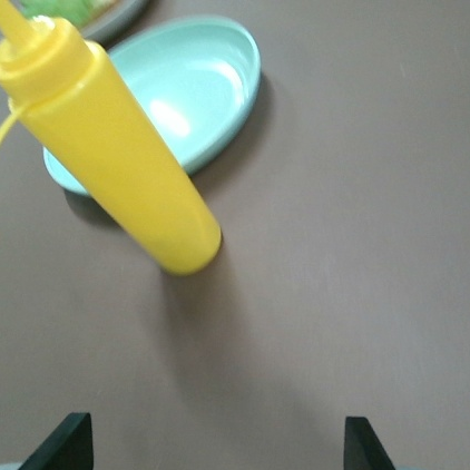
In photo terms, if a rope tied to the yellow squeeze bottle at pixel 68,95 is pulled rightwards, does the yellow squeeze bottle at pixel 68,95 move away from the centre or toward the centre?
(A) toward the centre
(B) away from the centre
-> A
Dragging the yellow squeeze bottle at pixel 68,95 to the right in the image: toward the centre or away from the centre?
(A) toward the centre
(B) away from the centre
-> A
